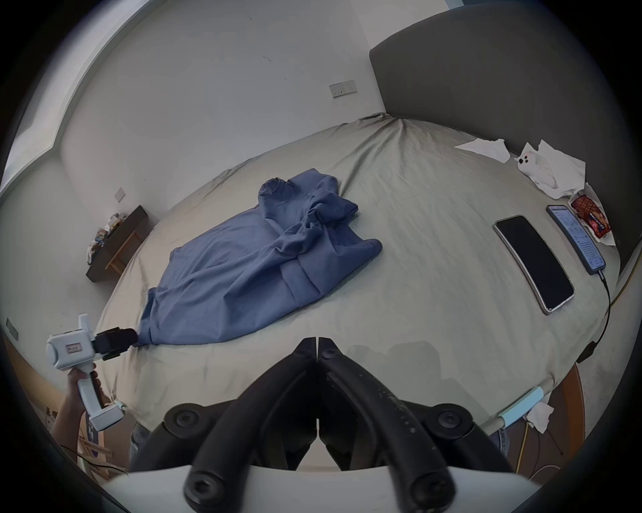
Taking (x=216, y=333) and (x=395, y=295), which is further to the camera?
(x=216, y=333)

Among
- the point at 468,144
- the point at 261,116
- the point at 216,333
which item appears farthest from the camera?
the point at 261,116

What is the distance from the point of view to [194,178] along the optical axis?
1.22m

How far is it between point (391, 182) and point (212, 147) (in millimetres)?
1358

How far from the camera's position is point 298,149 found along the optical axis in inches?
35.19

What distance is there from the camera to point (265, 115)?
1.02 m

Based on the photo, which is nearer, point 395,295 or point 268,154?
point 395,295

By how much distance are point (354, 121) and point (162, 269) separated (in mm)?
1397

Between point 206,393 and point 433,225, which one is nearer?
point 206,393

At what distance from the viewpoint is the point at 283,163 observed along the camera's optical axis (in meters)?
0.76

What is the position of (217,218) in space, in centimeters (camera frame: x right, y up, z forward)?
(-35.3, 13.0, 57.6)

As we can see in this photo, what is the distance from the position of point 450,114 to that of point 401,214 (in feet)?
2.13

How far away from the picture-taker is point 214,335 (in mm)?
238

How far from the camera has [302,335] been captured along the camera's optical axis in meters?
0.21

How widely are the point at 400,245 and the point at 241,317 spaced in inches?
9.63

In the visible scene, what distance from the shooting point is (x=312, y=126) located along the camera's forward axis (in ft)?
3.66

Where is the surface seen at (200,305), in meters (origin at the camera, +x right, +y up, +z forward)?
(-0.222, -0.089, 0.296)

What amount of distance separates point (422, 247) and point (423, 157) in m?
0.34

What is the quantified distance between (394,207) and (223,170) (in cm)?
139.7

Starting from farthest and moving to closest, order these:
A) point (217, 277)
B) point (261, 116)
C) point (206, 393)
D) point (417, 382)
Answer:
1. point (261, 116)
2. point (217, 277)
3. point (206, 393)
4. point (417, 382)

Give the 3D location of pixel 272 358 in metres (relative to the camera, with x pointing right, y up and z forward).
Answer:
(-0.057, -0.118, 0.195)

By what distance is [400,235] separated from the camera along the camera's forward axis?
0.856ft

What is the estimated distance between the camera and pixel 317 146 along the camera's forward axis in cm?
80.4
